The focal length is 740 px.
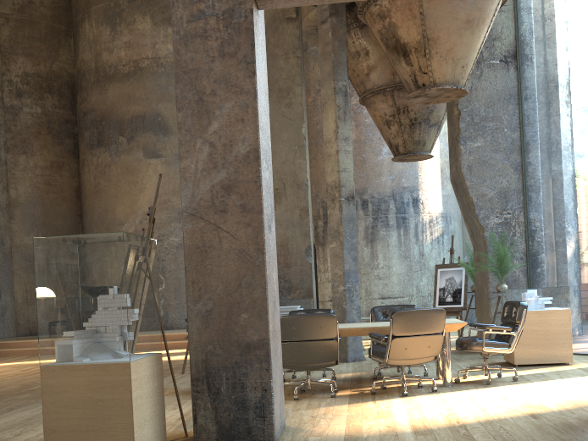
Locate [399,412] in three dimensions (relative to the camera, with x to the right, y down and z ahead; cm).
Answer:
(93, 170, 645)

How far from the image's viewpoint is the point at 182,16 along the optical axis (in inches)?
225

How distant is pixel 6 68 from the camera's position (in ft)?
66.9

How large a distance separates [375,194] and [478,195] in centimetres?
720

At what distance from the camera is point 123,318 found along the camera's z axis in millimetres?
28920

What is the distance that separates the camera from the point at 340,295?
37.7 ft

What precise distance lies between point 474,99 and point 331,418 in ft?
23.3

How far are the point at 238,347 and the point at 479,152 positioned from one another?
7462 millimetres

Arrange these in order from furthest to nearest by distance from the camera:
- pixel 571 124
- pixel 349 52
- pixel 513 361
pixel 571 124, pixel 349 52, pixel 513 361

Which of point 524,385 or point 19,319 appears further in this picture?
point 19,319

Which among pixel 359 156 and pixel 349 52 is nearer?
pixel 349 52

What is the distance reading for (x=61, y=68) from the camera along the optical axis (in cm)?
2140

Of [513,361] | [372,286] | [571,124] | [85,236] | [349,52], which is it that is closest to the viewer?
[513,361]

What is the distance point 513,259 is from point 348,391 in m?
4.76

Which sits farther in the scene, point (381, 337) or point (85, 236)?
point (85, 236)

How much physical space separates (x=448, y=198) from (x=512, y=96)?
8.06 meters

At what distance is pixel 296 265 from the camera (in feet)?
40.8

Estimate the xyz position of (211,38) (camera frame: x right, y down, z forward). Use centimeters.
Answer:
(-61, -134, 568)

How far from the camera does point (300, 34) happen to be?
505 inches

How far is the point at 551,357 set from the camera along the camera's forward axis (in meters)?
9.50

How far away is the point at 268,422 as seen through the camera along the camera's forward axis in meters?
5.37

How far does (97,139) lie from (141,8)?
11.7 feet

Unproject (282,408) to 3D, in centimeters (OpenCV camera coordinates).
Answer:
(-9, 152, 592)
